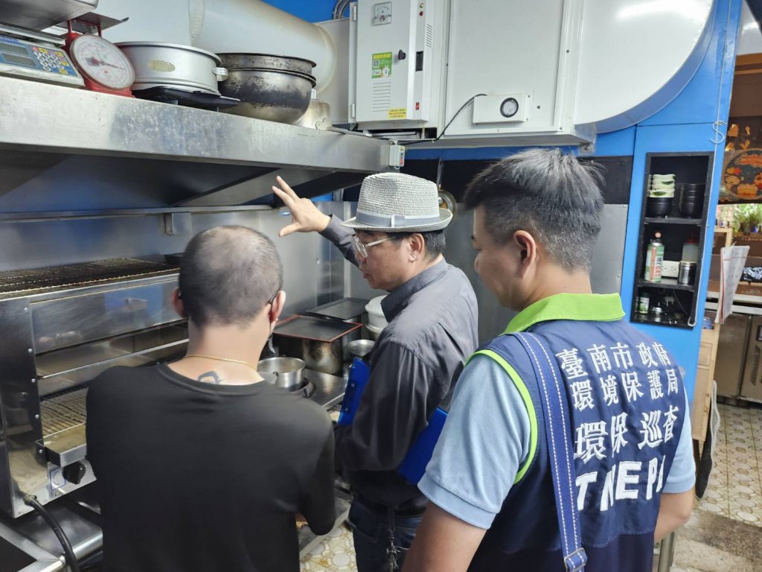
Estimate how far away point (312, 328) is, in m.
2.154
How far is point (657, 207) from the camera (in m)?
2.240
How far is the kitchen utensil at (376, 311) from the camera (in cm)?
229.7
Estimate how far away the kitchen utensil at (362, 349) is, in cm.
210.0
